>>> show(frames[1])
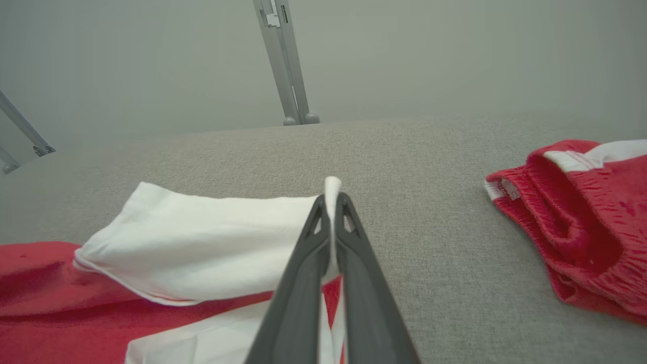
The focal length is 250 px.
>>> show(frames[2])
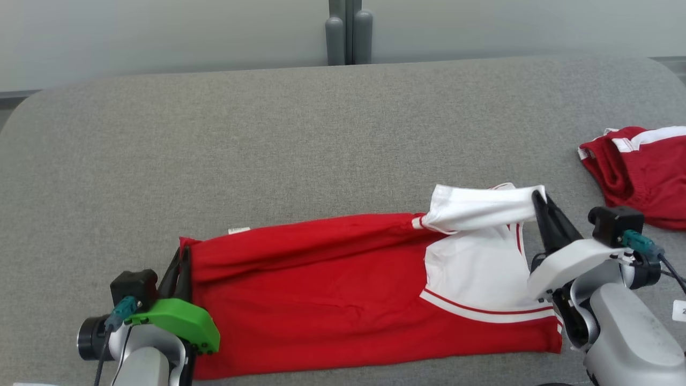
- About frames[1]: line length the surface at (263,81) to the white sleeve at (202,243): 62cm.
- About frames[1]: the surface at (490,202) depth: 21cm.
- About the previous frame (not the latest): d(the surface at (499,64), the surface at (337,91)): 39cm.
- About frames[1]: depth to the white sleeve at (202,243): 13cm.
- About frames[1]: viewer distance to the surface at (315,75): 65cm.
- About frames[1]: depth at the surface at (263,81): 67cm.
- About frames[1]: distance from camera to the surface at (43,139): 90cm.
